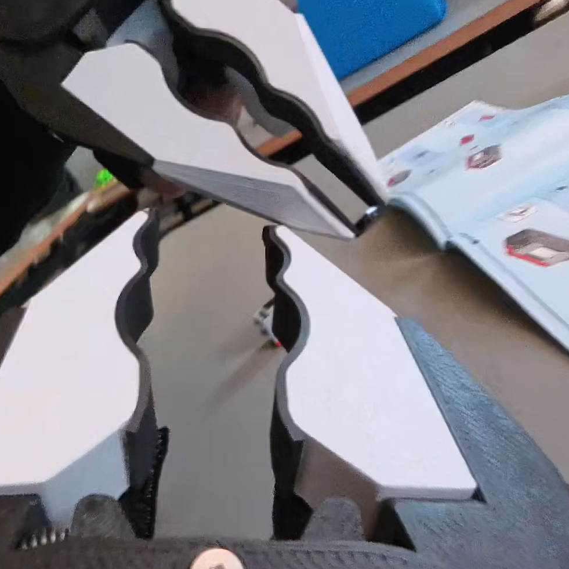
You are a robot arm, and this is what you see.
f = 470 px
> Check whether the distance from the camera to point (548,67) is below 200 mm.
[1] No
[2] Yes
[1]
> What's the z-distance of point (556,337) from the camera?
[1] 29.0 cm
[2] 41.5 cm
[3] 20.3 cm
[3]
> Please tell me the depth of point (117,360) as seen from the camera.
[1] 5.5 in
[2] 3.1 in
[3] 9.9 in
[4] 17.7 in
[2]
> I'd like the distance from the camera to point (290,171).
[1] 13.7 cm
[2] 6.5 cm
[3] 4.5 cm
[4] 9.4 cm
[1]
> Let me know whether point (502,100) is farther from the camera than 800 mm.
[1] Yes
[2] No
[2]
